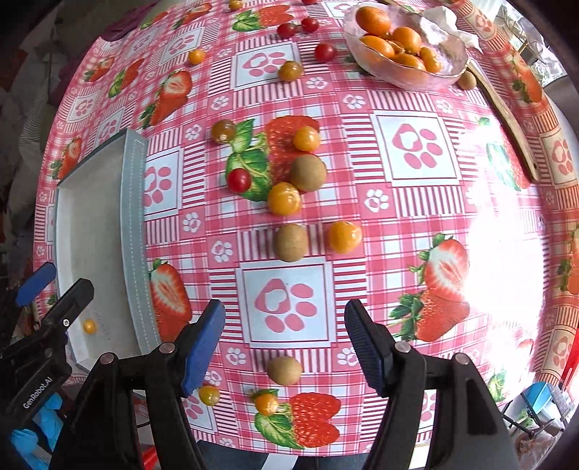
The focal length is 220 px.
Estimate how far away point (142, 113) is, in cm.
21.0
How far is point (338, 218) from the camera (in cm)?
16.5
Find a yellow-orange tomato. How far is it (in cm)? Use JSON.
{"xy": [284, 201], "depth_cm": 15.2}
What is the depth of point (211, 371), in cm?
18.4
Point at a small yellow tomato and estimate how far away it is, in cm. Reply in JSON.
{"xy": [344, 235], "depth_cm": 14.4}
